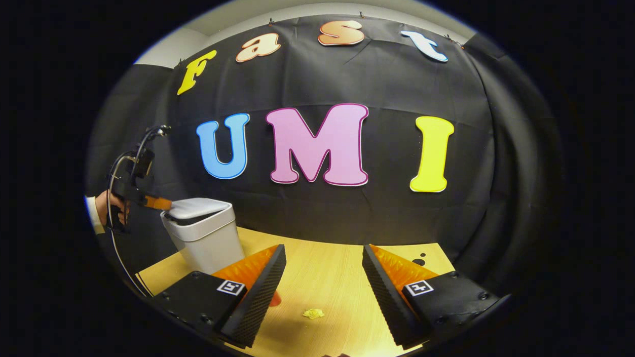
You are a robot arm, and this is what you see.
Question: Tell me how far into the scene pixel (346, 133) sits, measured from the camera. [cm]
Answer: Roughly 50.3cm

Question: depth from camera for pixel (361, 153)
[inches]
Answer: Roughly 20.1in

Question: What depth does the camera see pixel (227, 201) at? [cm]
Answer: Roughly 69.4cm

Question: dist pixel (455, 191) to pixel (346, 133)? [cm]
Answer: Roughly 50.6cm

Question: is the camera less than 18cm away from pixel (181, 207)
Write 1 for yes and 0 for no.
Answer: 0

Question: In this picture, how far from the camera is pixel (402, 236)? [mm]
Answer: Roughly 583mm

